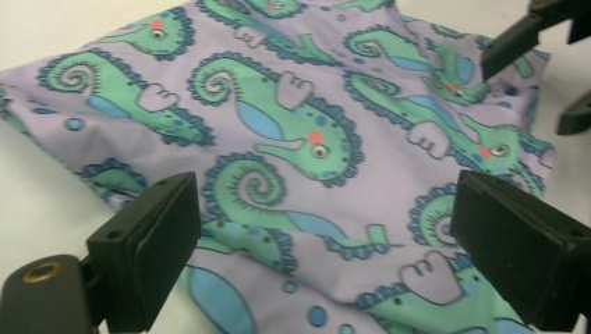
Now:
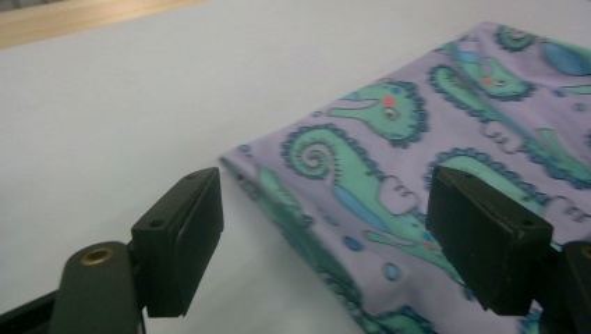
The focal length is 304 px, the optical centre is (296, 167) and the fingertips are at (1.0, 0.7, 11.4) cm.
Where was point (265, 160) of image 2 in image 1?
[16, 82]
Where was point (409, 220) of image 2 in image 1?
[164, 114]
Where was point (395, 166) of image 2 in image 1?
[158, 75]
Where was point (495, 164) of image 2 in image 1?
[245, 59]
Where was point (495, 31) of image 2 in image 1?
out of view
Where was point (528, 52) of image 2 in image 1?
out of view
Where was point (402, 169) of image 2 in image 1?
[165, 77]
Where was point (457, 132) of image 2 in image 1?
[217, 41]
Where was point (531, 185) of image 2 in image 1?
[269, 69]
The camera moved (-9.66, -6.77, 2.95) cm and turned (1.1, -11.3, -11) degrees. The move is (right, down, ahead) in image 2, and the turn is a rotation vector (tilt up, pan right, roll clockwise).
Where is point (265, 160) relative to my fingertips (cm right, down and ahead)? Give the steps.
In image 1: (16, 82)
Lens distortion: small
Without the rotation = (16, 82) rotated by (-1.1, 11.3, 11) degrees = (129, 60)
Shift in x = 129 - 265 = -136 px
Pixels from centre = 129 - 296 = -167 px
Depth = (focal length * move right - pixels from centre * move ahead) / shift = (304 * (-9.66) - (-167) * 2.95) / (-136) = (-2936.64 - (-492.65)) / (-136) = -2443.99 / (-136) = 18.0 cm
Right of the camera = (x - centre x) * depth / focal length = (265 - 296) * 18.0 / 304 = -1.8 cm
Down from the camera = (y - centre y) * depth / focal length = (160 - 167) * 18.0 / 304 = -0.4 cm
Offset = (right, down, depth) - fingertips = (-1.8, -0.4, 18.0) - (1.0, 0.7, 11.4) = (-2.8, -1.1, 6.6) cm
Between the fingers? no
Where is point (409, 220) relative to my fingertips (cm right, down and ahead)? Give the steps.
In image 1: (164, 114)
Lens distortion: small
Without the rotation = (164, 114) rotated by (-1.1, 11.3, 11) degrees = (241, 106)
Shift in x = 241 - 409 = -168 px
Pixels from centre = 241 - 296 = -55 px
Depth = (focal length * move right - pixels from centre * move ahead) / shift = (304 * (-9.66) - (-55) * 2.95) / (-168) = (-2936.64 - (-162.25)) / (-168) = -2774.39 / (-168) = 16.5 cm
Right of the camera = (x - centre x) * depth / focal length = (409 - 296) * 16.5 / 304 = 6.1 cm
Down from the camera = (y - centre y) * depth / focal length = (220 - 167) * 16.5 / 304 = 2.9 cm
Offset = (right, down, depth) - fingertips = (6.1, 2.9, 16.5) - (1.0, 0.7, 11.4) = (5.1, 2.2, 5.1) cm
Between the fingers? no
